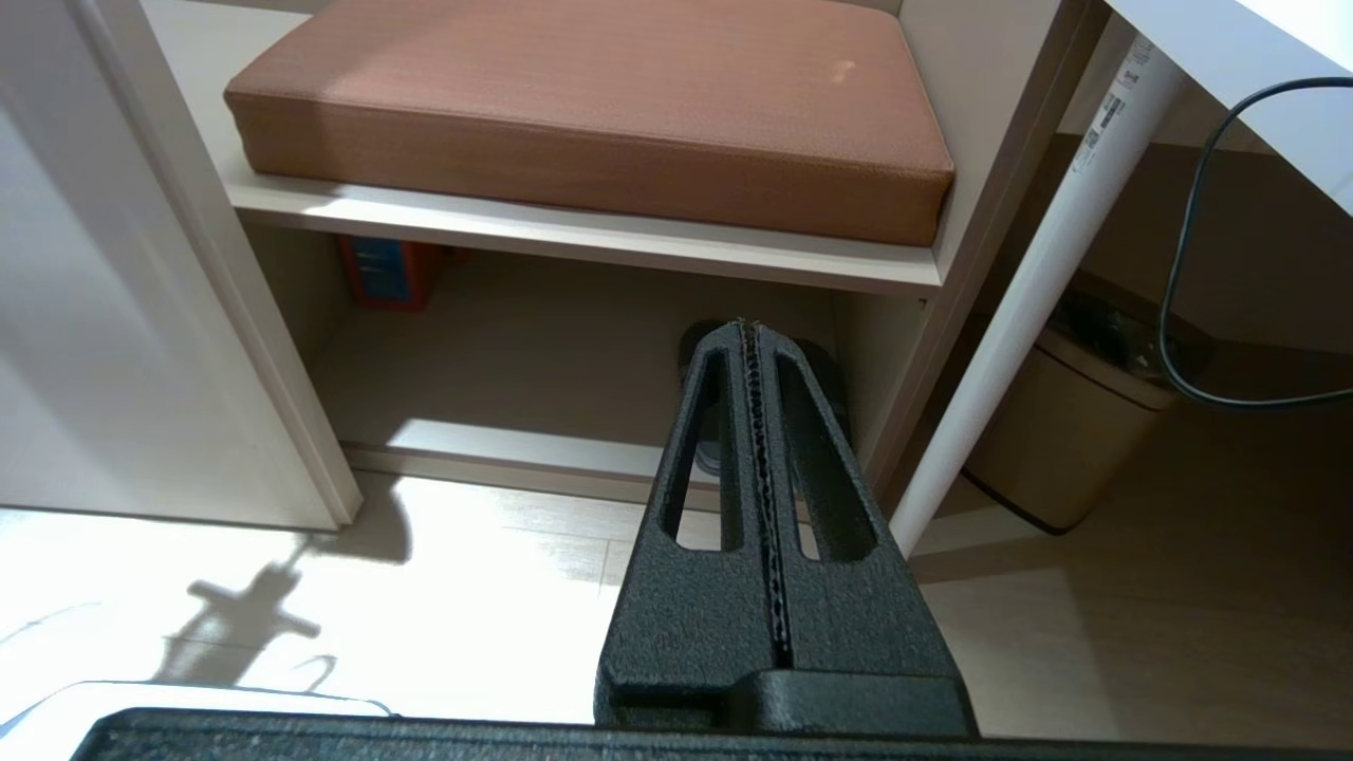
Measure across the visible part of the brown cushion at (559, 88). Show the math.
True size: about 67.5 cm
Opposite edges: (261, 55), (938, 130)
Size in pixels = sqrt((938 - 261)^2 + (130 - 55)^2) = 681 px
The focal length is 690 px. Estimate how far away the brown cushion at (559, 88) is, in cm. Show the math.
Depth = focal length * true size / size in pixels = 690 * 67.5 / 681 = 68.4 cm
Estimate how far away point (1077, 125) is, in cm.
53.3
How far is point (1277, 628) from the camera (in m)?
0.907
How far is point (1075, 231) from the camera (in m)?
0.510
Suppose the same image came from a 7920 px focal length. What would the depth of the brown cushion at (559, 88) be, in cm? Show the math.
Depth = focal length * true size / size in pixels = 7920 * 67.5 / 681 = 785.0 cm
